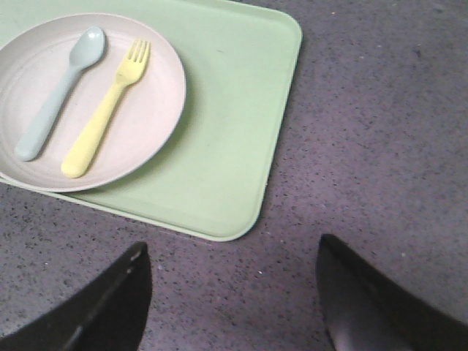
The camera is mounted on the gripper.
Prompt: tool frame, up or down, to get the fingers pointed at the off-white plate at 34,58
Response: Up

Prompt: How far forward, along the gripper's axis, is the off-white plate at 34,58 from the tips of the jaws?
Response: 29.2 centimeters

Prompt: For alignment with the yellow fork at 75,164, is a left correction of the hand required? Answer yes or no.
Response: Yes

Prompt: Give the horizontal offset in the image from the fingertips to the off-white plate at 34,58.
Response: Left: 20.9 centimeters

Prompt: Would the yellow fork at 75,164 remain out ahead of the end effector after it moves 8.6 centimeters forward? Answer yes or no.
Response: Yes

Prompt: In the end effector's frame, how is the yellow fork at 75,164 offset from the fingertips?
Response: Left: 14.4 centimeters, down: 4.1 centimeters, forward: 20.4 centimeters

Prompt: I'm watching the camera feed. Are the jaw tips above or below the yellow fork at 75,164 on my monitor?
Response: Below

